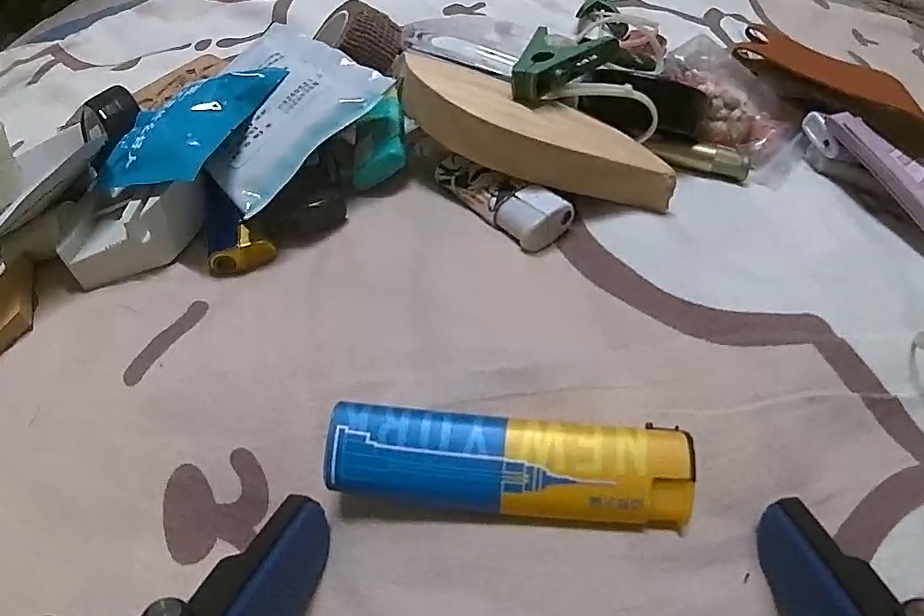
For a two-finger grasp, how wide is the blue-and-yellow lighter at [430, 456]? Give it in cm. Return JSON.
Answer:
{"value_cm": 2}
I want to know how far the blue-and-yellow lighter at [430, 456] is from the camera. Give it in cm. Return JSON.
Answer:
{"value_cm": 10}
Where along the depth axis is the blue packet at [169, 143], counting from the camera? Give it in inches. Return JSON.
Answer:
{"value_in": 5}
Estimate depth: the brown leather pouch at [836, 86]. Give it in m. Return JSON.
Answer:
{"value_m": 0.18}
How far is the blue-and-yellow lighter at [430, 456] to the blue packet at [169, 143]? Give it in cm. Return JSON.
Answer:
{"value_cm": 14}
